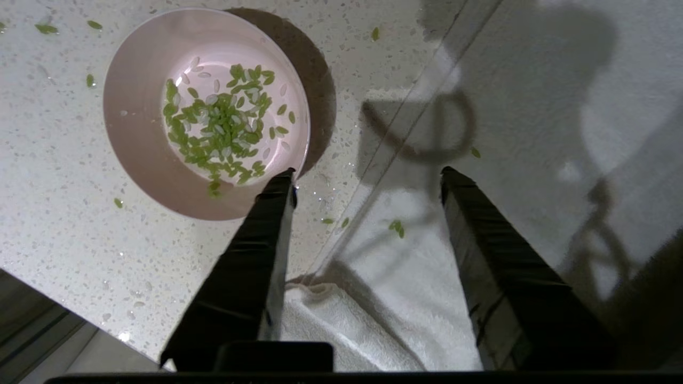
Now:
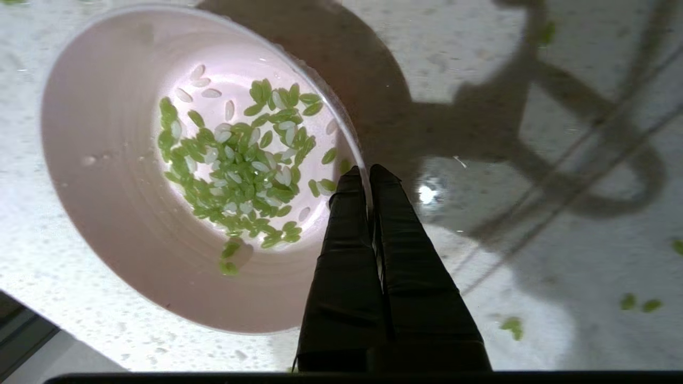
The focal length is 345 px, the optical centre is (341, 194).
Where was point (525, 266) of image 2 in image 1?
[394, 180]
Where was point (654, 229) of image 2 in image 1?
[459, 143]
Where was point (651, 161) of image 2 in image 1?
[445, 102]
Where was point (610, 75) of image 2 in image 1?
[412, 55]
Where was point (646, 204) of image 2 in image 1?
[450, 128]
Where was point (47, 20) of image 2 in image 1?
[76, 41]
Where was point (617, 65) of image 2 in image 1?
[414, 49]
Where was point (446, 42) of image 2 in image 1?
[323, 42]
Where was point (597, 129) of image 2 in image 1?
[413, 85]
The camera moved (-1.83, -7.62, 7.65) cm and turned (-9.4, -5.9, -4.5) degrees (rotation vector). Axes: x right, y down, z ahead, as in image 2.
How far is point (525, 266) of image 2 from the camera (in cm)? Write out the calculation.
Match in image 1: (394, 180)
Lens distortion: small
With the camera's turn undone = (394, 180) rotated by (9.4, 5.9, 4.5) degrees = (436, 127)
Shift in y = 127 − 266 = -139 px
Pixels from centre = 127 − 194 = -67 px
Depth = (focal length × move down − pixels from centre × move ahead) / shift = (345 × (-7.62) − (-67) × 7.65) / (-139) = (-2628.9 − (-512.55)) / (-139) = -2116.35 / (-139) = 15.2 cm
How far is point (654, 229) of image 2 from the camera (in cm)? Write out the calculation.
Match in image 1: (459, 143)
Lens distortion: small
With the camera's turn undone = (459, 143) rotated by (9.4, 5.9, 4.5) degrees = (512, 91)
Shift in x = 512 − 654 = -142 px
Pixels from centre = 512 − 341 = 171 px
Depth = (focal length × move right − pixels from centre × move ahead) / shift = (345 × (-1.83) − 171 × 7.65) / (-142) = (-631.35 − 1308.15) / (-142) = -1939.5 / (-142) = 13.7 cm
